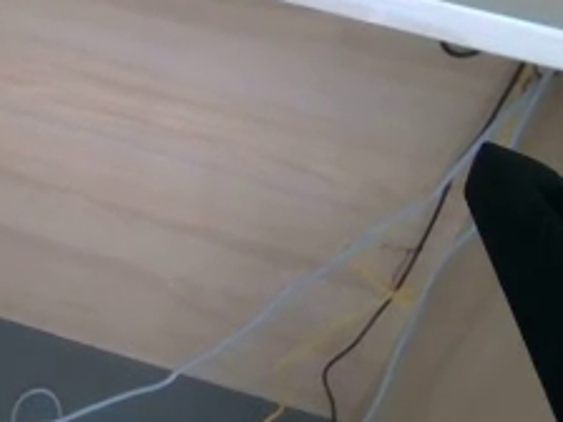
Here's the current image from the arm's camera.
which one closer to camera, the point at x=292, y=219 or the point at x=162, y=337? Answer in JSON.
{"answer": "point at x=292, y=219"}
Compute the depth of the point at x=119, y=43 in camera coordinates. (Unit: millimetres) A rough figure will do. Answer in JSON.
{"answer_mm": 884}
In this picture, how far from the camera is the point at x=383, y=302 (millimetres)? A rough figure will do. Answer in JSON.
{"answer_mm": 1084}
what depth is the point at x=350, y=373 at
(Unit: millimetres) A rough figure will do. Answer in JSON.
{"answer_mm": 1181}
How far is the point at x=167, y=197 from where the picture was taken (millimetres)? A rough figure will do. Answer in JSON.
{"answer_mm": 1022}
At what distance from the camera does the point at x=395, y=164 appear (millimetres)? A rough figure will do. Answer in JSON.
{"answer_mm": 955}
